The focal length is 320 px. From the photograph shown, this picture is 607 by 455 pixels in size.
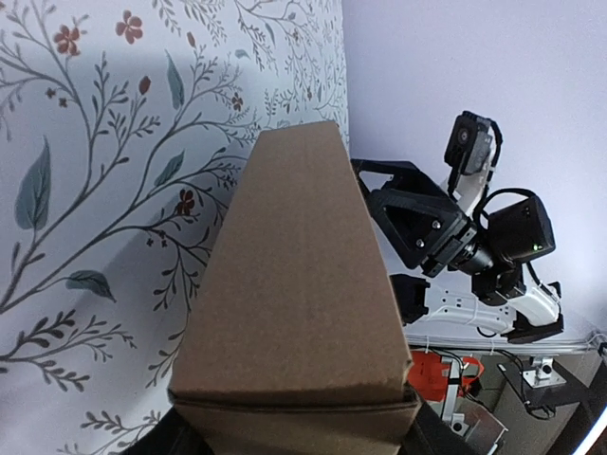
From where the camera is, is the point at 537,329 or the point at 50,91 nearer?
the point at 50,91

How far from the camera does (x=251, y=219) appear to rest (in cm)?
10.9

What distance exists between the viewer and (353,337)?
0.066m

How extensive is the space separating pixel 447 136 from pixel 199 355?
26.57 inches

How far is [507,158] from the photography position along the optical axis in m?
0.585

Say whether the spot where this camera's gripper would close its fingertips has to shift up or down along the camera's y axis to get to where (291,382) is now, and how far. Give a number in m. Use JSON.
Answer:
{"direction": "up", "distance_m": 0.021}

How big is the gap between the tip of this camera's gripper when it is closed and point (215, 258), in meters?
0.049

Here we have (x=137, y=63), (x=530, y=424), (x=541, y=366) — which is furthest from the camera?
(x=530, y=424)

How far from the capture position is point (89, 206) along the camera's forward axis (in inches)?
4.28

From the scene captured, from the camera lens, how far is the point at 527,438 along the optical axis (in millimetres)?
2256

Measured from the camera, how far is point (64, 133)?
0.309 ft

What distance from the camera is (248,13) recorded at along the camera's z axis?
0.215m

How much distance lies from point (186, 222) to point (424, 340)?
76.6 cm

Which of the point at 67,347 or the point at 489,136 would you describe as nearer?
the point at 67,347

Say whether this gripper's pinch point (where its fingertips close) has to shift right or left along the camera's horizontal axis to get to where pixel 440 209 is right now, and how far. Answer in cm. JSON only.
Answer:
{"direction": "right", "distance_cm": 10.9}

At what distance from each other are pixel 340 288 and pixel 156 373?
12.4 centimetres

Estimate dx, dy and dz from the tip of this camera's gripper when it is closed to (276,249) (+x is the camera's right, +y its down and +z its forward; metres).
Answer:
(-0.007, -0.045, 0.001)

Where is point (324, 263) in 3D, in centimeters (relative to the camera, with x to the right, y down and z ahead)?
(0.7, 1.1, 8.7)

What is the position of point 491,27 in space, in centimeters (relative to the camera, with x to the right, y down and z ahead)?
(40.3, -41.3, 51.4)

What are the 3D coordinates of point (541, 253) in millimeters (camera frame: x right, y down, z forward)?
(241, 31, 262)

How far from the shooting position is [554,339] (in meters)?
0.650

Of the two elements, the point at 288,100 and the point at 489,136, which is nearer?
the point at 489,136

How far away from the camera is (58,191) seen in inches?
3.71

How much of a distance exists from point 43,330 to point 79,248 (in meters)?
0.035

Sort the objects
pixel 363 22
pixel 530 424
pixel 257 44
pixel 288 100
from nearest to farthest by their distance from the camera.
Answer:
pixel 257 44 < pixel 288 100 < pixel 363 22 < pixel 530 424

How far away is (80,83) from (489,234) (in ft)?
1.150

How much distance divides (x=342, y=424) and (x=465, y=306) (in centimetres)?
52.2
